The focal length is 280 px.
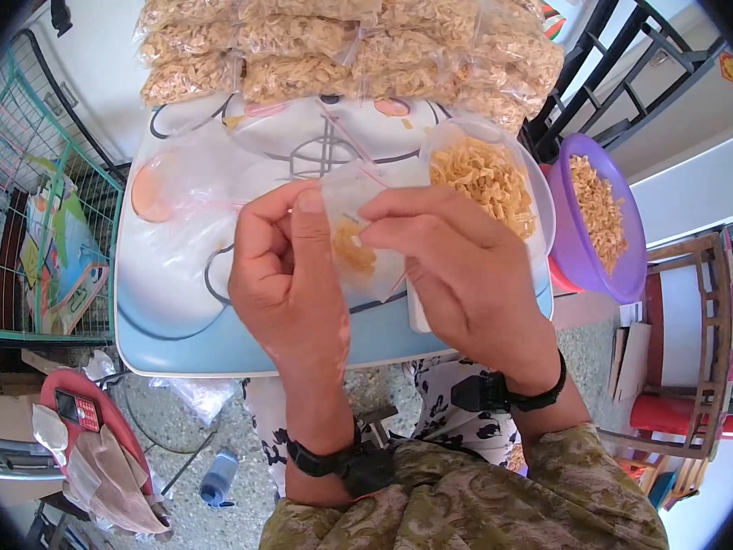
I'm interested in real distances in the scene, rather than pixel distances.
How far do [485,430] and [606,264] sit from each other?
0.478 m

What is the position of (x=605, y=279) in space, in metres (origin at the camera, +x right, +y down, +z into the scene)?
(0.407, 0.008, 0.352)

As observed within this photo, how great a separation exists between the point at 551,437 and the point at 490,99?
0.461 m

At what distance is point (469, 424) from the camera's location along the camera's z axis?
1.259 feet

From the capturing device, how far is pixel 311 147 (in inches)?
12.12

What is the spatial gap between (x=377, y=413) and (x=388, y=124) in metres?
0.745

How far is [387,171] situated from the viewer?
1.072ft

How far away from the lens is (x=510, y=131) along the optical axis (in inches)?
15.36

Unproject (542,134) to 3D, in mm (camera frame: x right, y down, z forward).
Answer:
(892, -715, 1098)

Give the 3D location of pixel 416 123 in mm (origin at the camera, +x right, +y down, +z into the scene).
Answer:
(69, -212, 350)

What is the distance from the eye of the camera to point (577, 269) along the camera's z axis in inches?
16.36

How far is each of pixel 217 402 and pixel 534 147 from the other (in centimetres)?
170.3

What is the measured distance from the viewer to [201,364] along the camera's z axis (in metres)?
0.257

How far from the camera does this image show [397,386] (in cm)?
80.9

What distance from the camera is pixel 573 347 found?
102.5 cm

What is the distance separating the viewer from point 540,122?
1.059 metres
